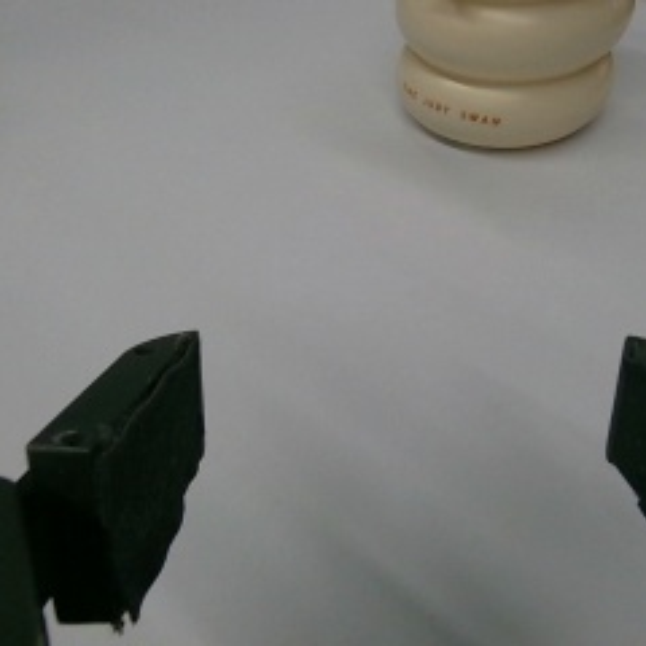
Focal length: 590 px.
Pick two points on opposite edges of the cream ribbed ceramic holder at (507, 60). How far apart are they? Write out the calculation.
Physical size ≈ 9.2 cm
Edge pixels: (399, 74), (609, 74)
Apparent size = 609 - 399 = 210 px
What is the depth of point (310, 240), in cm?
23.8
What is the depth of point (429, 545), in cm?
15.4
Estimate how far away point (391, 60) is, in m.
0.336
